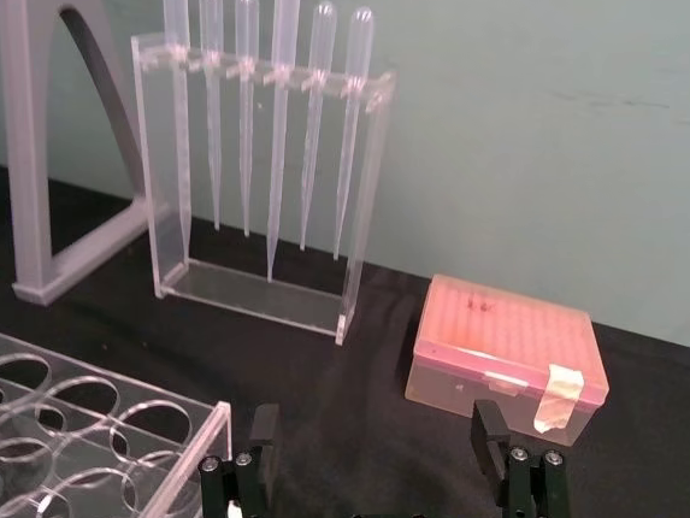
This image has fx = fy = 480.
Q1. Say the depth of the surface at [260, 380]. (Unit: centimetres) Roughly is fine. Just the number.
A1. 32

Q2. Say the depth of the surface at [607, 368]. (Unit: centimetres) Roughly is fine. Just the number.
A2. 38

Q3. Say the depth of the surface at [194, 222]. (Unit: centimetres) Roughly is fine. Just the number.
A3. 48

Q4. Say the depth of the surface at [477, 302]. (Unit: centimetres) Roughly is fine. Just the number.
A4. 34

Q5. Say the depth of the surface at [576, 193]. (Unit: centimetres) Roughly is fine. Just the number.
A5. 68

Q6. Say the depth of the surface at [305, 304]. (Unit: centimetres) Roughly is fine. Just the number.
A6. 39

